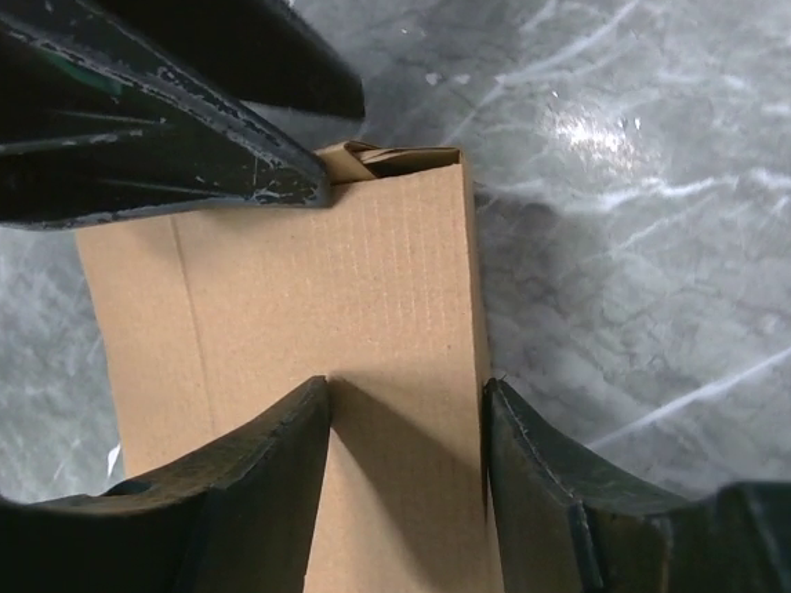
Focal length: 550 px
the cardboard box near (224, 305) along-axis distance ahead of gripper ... 23 mm
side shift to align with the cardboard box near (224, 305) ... 54 mm to the left
